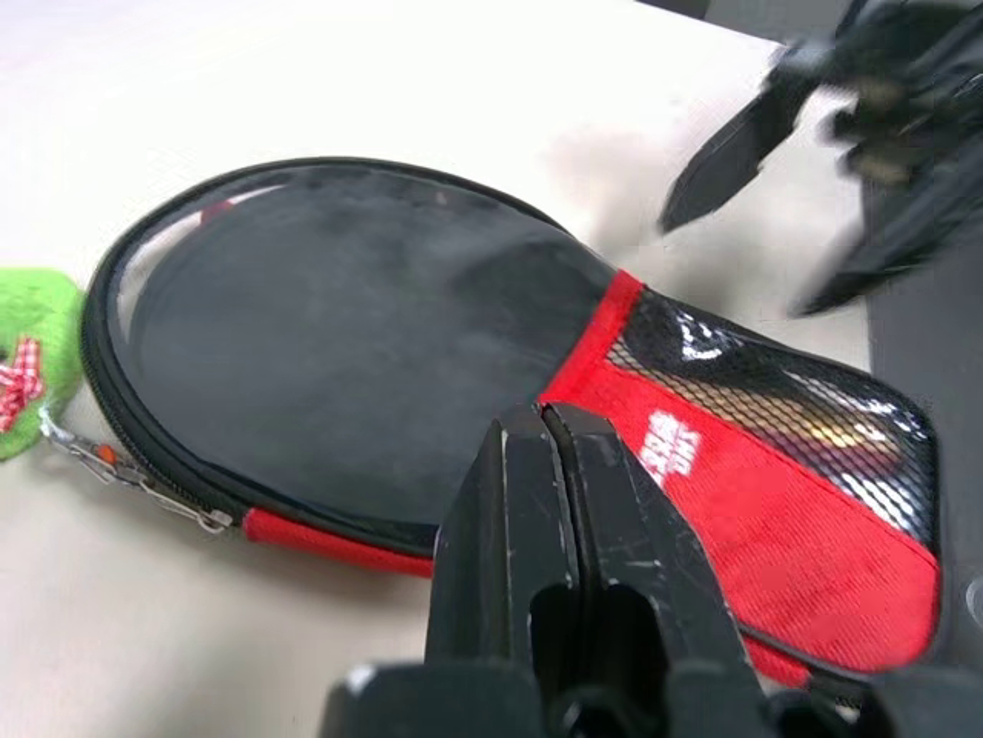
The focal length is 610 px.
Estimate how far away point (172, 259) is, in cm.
20.3
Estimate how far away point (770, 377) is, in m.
0.201
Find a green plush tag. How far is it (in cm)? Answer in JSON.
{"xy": [39, 299], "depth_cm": 19.7}
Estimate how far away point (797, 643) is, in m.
0.147
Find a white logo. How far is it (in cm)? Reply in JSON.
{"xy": [670, 445], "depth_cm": 18.1}
